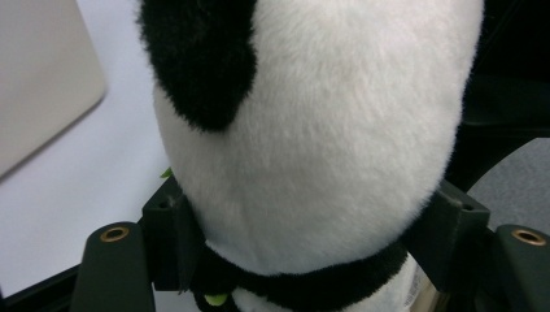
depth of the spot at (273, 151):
6 centimeters
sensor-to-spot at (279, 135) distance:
6 centimeters
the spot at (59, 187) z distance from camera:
23 centimeters
